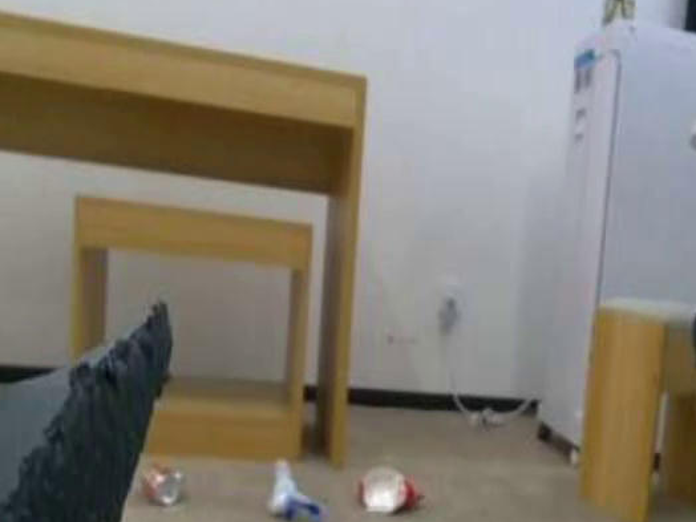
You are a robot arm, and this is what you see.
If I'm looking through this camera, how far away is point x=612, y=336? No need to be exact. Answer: It's about 1.60 meters away.
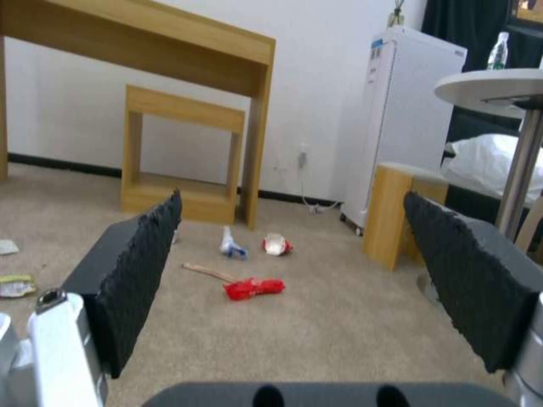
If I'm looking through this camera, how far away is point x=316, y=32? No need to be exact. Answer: It's about 2.08 meters away.
